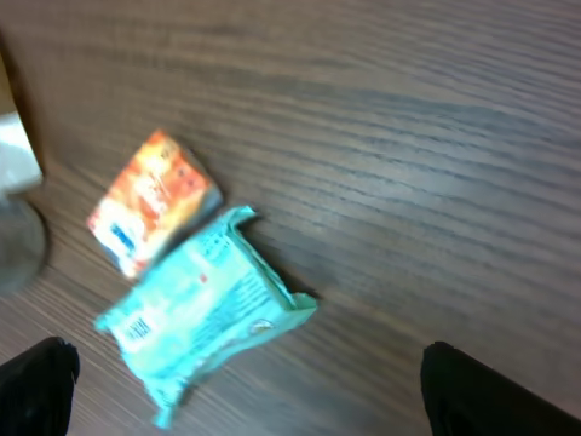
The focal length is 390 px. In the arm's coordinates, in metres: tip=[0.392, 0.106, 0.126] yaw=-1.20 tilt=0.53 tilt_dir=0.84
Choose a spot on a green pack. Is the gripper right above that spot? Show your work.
Green pack: pixel (210, 307)
Where the gripper would land: (318, 288)
Offset right in the image: about -0.053 m
Offset up in the image: about -0.007 m
Image right, in the arm's axes = (cos(yaw), sin(yaw)) = (cos(-1.20), sin(-1.20)) = (0.362, -0.932)
Image up, in the arm's axes = (-sin(yaw), cos(yaw)) = (0.932, 0.362)
Move = offset right * image right + offset up * image up = -0.053 * (0.362, -0.932) + (-0.007) * (0.932, 0.362) = (-0.026, 0.047) m
Goal = tip + move = (0.392, 0.106) + (-0.026, 0.047) = (0.366, 0.153) m
Distance to move = sqrt((-0.026)^2 + 0.047^2) = 0.054 m
Lined up (within 0.02 m)? 0.054 >= 0.02, so no
